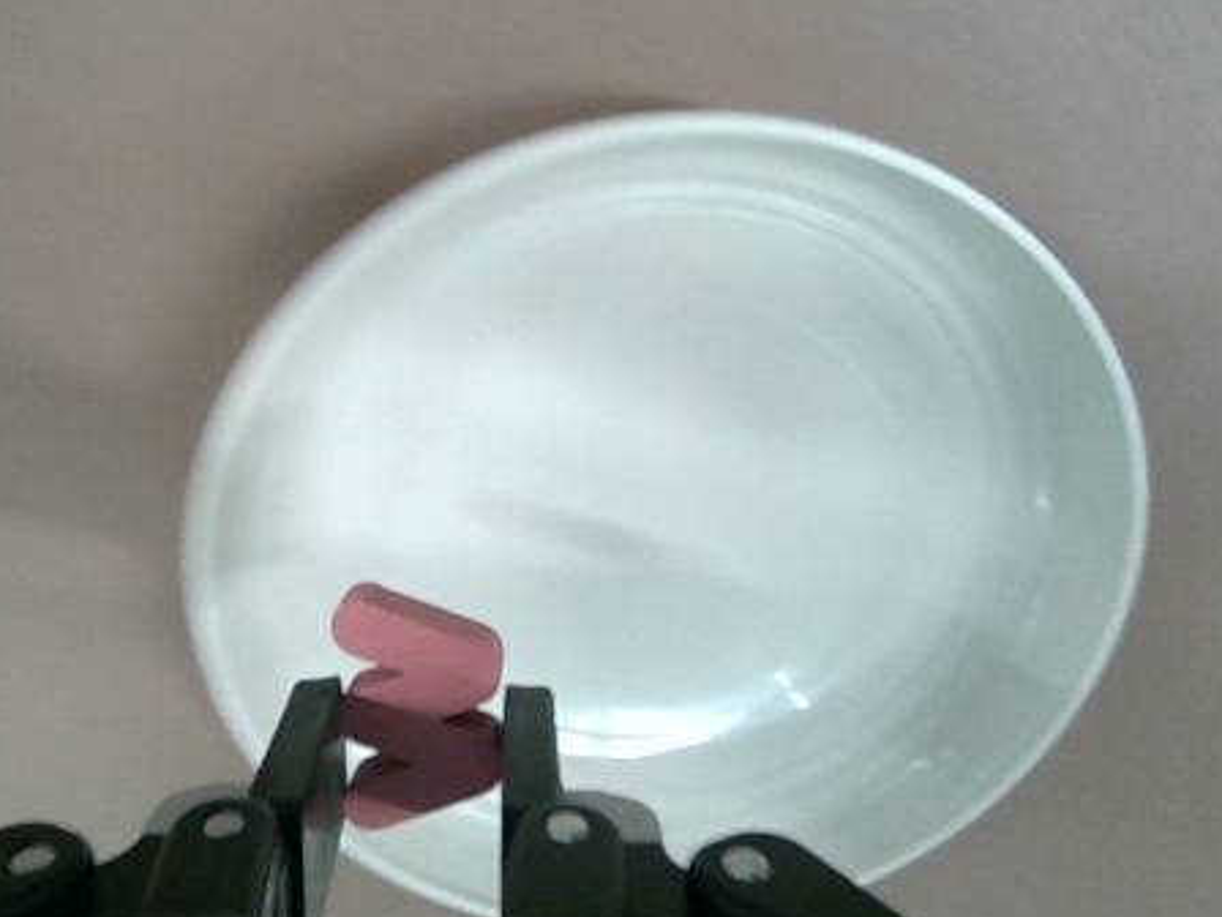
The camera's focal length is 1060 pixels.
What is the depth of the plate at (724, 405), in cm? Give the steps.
True span ≈ 19.1 cm
Edges: (236, 371), (1134, 581)
Apparent span = √((1134 − 236)² + (581 − 371)²) = 922 px
Distance from the camera = focal length × true span / apparent span = 1060 × 19.1 / 922 = 22.0 cm
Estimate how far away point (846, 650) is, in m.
0.25
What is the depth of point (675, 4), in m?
0.20
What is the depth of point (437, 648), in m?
0.15
